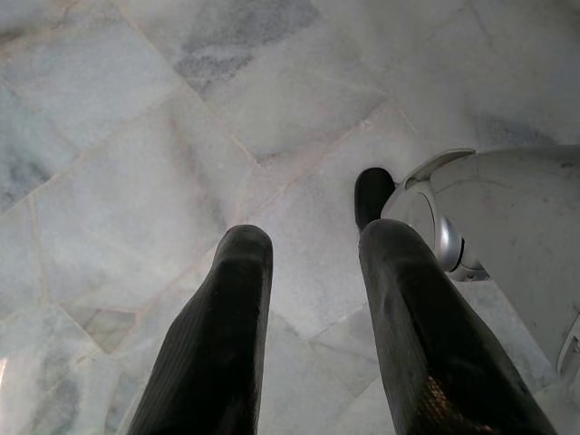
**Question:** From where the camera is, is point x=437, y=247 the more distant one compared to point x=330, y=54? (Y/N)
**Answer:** N

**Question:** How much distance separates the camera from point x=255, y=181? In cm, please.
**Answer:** 64.6

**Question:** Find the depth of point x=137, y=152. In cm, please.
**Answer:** 65.1

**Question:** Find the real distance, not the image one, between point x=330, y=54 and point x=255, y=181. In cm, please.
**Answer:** 25.1

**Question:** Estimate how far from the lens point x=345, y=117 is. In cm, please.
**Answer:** 63.0

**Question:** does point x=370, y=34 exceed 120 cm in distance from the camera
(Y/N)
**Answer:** N

